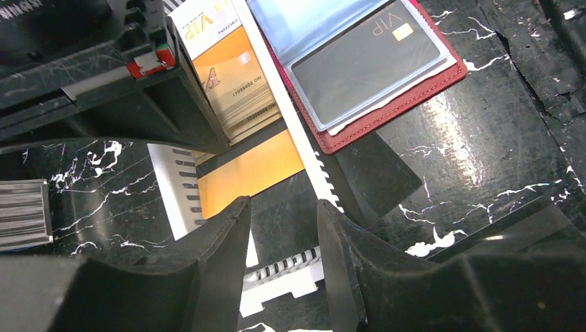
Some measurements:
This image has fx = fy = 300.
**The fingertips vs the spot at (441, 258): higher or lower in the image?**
higher

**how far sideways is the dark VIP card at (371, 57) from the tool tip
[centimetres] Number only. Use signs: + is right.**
5.9

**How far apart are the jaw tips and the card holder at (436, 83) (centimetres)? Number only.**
12.7

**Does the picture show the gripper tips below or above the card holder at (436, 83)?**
below

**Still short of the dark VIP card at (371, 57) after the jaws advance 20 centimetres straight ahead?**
no

